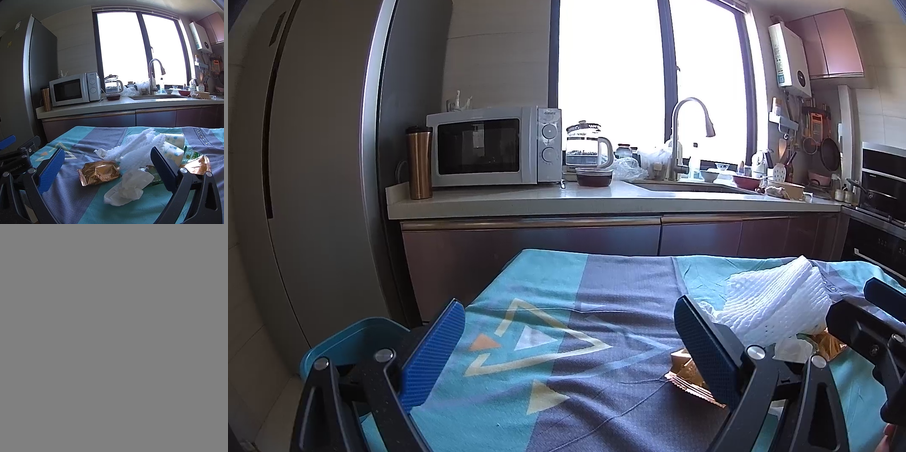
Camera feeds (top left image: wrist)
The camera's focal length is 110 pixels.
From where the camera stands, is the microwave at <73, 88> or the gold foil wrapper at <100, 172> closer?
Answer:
the gold foil wrapper
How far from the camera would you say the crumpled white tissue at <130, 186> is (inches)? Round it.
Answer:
6 in
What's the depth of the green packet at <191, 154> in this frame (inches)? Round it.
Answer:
8 in
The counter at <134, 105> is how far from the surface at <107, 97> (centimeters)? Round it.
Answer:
32 cm
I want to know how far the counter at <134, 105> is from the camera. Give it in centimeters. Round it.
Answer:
69 cm
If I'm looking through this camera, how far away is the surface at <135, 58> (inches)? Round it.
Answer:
50 in
